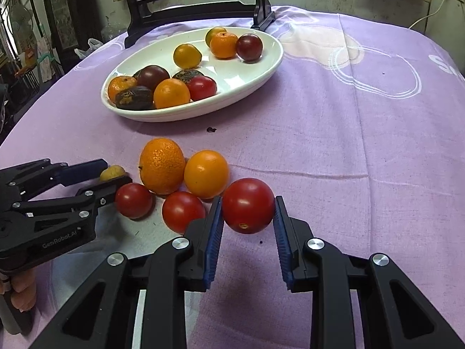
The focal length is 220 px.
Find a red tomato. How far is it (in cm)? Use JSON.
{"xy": [248, 201], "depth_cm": 10.5}
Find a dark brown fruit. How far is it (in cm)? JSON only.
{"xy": [136, 98], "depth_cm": 19.8}
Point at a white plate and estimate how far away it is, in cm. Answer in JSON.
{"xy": [236, 77], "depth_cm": 27.1}
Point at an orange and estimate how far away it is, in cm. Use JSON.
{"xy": [161, 159], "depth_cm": 14.9}
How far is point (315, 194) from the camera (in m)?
0.159
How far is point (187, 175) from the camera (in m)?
0.152
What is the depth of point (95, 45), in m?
0.907
